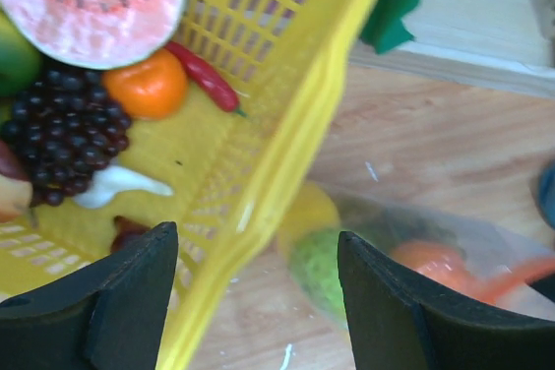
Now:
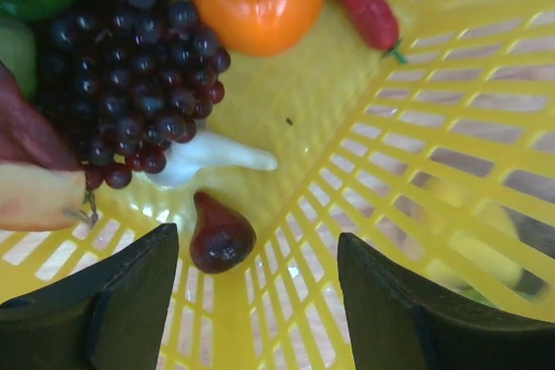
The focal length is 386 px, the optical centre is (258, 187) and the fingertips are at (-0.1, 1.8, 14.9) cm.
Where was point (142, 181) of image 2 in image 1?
[72, 204]
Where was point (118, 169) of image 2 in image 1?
[54, 191]
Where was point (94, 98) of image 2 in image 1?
[39, 144]
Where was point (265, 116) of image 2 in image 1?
[161, 160]
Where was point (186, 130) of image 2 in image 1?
[103, 159]
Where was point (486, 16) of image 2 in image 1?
[274, 78]
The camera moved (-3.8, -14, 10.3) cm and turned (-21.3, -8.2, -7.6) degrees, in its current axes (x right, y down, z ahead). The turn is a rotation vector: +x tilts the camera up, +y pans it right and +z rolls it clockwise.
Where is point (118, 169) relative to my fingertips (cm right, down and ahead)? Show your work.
Same point in image 1: (54, 191)
Lens distortion: small
Corrected for the turn = (54, 191) rotated by (21.3, 8.2, 7.6) degrees = (119, 21)
Disparity in y = 21 - 169 = -148 px
Pixels from centre = 21 - 187 = -166 px
Depth = (focal length * move down - pixels from centre * move ahead) / disparity = (386 * (-14) - (-166) * 10.3) / (-148) = (-5404 - (-1709.8)) / (-148) = -3694.2 / (-148) = 25.0 cm
Right of the camera = (x - centre x) * depth / focal length = (118 - 258) * 25.0 / 386 = -9.1 cm
Down from the camera = (y - centre y) * depth / focal length = (169 - 187) * 25.0 / 386 = -1.2 cm
Offset = (right, down, depth) - fingertips = (-9.1, -1.2, 25.0) - (-0.1, 1.8, 14.9) = (-9.0, -3.0, 10.1) cm
Between the fingers? no
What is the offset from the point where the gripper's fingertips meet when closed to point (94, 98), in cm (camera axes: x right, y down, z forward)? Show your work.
Same point in image 1: (39, 144)
Lens distortion: small
Corrected for the turn = (39, 144) rotated by (21.3, 8.2, 7.6) degrees = (102, -34)
Disparity in y = -34 - 98 = -132 px
Pixels from centre = -34 - 187 = -221 px
Depth = (focal length * move down - pixels from centre * move ahead) / disparity = (386 * (-14) - (-221) * 10.3) / (-132) = (-5404 - (-2276.3)) / (-132) = -3127.7 / (-132) = 23.7 cm
Right of the camera = (x - centre x) * depth / focal length = (94 - 258) * 23.7 / 386 = -10.1 cm
Down from the camera = (y - centre y) * depth / focal length = (98 - 187) * 23.7 / 386 = -5.5 cm
Offset = (right, down, depth) - fingertips = (-10.1, -5.5, 23.7) - (-0.1, 1.8, 14.9) = (-10.0, -7.3, 8.8) cm
Between the fingers? no
